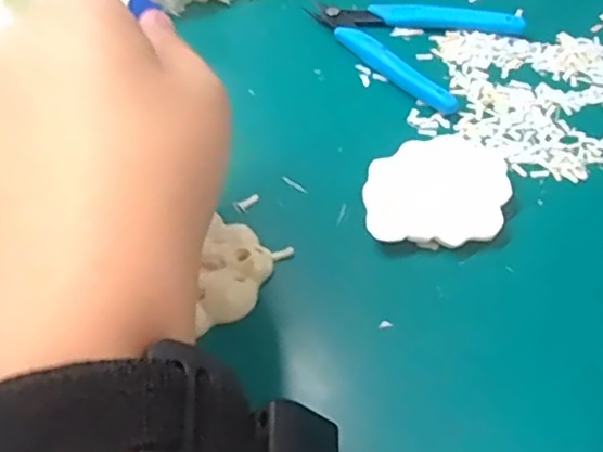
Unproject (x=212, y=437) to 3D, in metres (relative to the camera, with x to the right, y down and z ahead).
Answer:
(-0.018, 0.046, 0.157)

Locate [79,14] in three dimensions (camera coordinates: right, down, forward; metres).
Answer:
(-0.063, -0.062, 0.210)

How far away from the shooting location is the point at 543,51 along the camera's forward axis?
0.357 m

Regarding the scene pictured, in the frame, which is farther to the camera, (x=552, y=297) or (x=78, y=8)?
(x=552, y=297)

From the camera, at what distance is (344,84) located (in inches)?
14.13

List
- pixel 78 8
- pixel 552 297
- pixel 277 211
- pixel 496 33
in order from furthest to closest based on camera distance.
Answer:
pixel 496 33, pixel 277 211, pixel 552 297, pixel 78 8

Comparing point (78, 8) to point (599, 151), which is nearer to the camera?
point (78, 8)

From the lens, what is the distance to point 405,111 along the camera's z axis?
0.338 metres

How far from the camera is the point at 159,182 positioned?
0.190 m

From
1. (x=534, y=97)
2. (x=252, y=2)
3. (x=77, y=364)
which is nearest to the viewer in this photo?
(x=77, y=364)

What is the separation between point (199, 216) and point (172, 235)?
0.035ft

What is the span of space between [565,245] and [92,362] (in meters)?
0.194

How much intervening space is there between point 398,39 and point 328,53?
0.042 m

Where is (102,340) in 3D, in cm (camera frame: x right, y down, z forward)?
(-4.3, 2.5, 16.2)

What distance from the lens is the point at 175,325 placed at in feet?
0.568

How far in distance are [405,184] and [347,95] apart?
3.33 inches

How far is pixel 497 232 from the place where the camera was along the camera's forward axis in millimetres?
273

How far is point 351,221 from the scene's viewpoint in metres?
0.291

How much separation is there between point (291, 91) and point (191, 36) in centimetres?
7.7

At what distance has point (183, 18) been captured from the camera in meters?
0.408

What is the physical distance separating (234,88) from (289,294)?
137mm

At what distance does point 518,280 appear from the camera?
267mm

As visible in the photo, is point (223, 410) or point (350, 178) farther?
point (350, 178)
